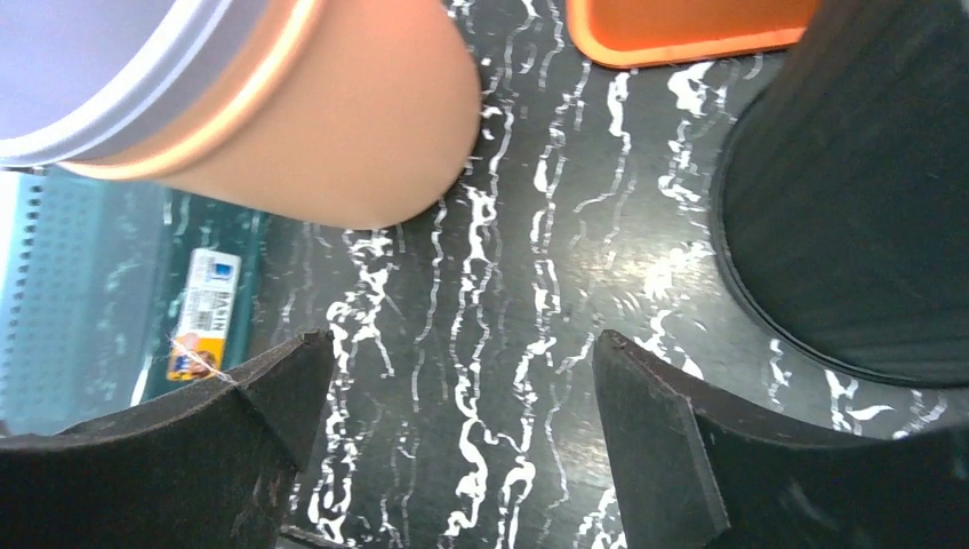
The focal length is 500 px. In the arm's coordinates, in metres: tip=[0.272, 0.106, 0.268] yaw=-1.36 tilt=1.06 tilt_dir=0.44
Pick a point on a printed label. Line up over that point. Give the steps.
Printed label: at (213, 268)
Spot straight below the gripper: (593, 345)
Offset right in the picture ≈ -0.354 m
Offset up in the picture ≈ 0.078 m
Picture right, in the arm's axes = (cos(yaw), sin(yaw)) = (cos(-1.36), sin(-1.36)) = (0.209, -0.978)
Picture up, in the arm's axes = (-sin(yaw), cos(yaw)) = (0.978, 0.209)
Move = offset right × picture right + offset up × picture up = -0.354 × (0.209, -0.978) + 0.078 × (0.978, 0.209) = (0.002, 0.363) m
Goal = tip + move = (0.272, 0.106) + (0.002, 0.363) = (0.274, 0.469) m
Distance to move = √(0.002² + 0.363²) = 0.363 m
Lined up already (within 0.02 m)? 0.363 ≥ 0.02, so no
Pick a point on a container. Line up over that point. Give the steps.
Container: at (631, 33)
Spot straight below the gripper: (593, 345)
Offset right in the picture ≈ 0.043 m
Offset up in the picture ≈ 0.242 m
Picture right, in the arm's axes = (cos(yaw), sin(yaw)) = (cos(-1.36), sin(-1.36)) = (0.209, -0.978)
Picture up, in the arm's axes = (-sin(yaw), cos(yaw)) = (0.978, 0.209)
Move = offset right × picture right + offset up × picture up = 0.043 × (0.209, -0.978) + 0.242 × (0.978, 0.209) = (0.246, 0.009) m
Goal = tip + move = (0.272, 0.106) + (0.246, 0.009) = (0.518, 0.115) m
Distance to move = √(0.246² + 0.009²) = 0.246 m
Lined up already (within 0.02 m)? 0.246 ≥ 0.02, so no
